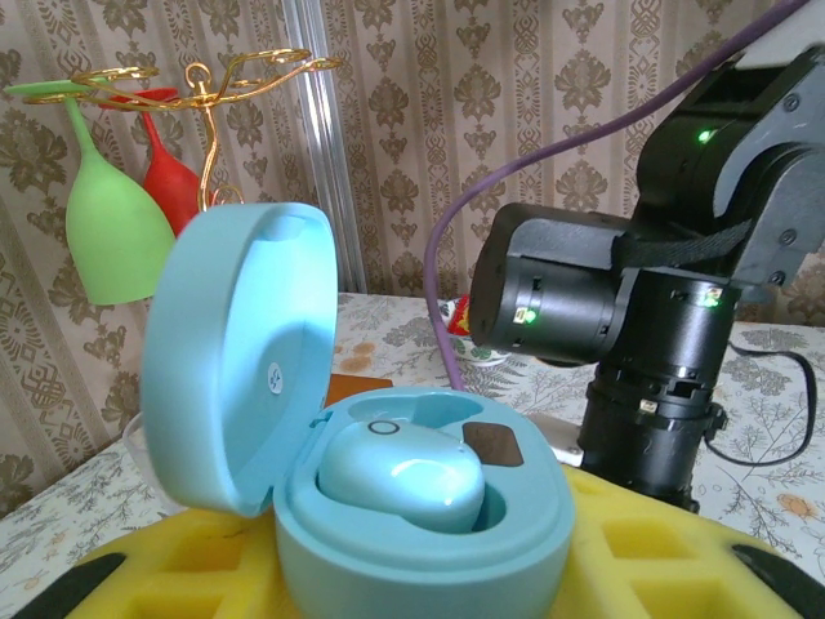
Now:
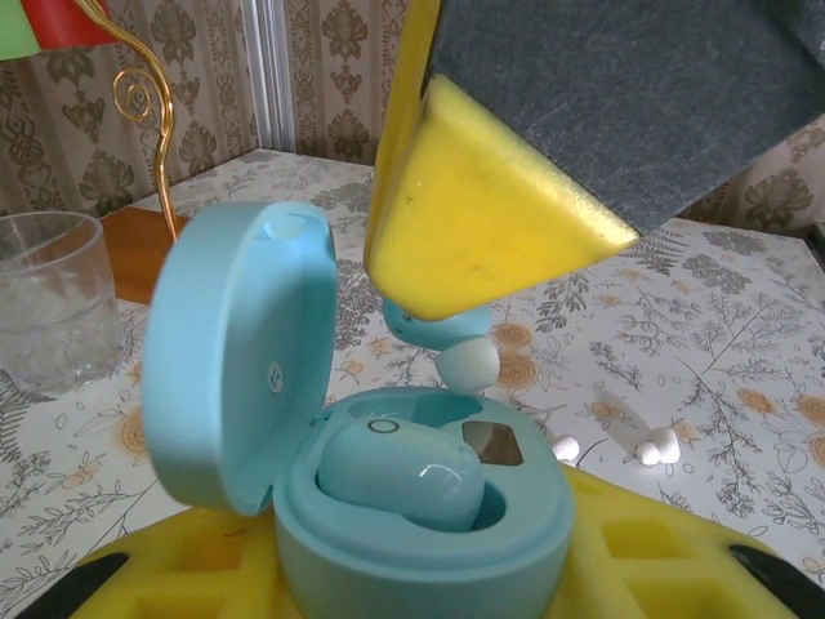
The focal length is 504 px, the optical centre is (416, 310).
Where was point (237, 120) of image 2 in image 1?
hidden
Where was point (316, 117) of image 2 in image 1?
[381, 260]
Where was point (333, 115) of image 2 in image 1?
[395, 257]
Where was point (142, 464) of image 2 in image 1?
hidden
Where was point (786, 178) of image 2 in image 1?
[818, 272]
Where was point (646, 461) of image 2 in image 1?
hidden
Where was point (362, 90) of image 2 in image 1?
[418, 235]
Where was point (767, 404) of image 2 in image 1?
[807, 508]
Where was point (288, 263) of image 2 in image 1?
moved
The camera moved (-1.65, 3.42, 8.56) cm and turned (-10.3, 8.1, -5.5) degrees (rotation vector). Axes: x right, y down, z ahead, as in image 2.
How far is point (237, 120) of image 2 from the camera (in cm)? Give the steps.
Same point in image 1: hidden, so can't triangulate
Estimated depth ≈ 71.1 cm
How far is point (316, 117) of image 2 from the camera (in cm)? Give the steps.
Same point in image 1: (381, 260)
Lens distortion: small
Without the rotation = (381, 260) rotated by (10.3, -8.1, 5.5) degrees = (315, 157)
Disparity in y = 157 - 117 = 40 px
Pixels from centre = 157 - 310 = -153 px
Depth = (focal length × move down - pixels from centre × move ahead) / disparity = (504 × 3.42 - (-153) × 8.56) / 40 = (1723.68 - (-1309.68)) / 40 = 3033.36 / 40 = 75.8 cm
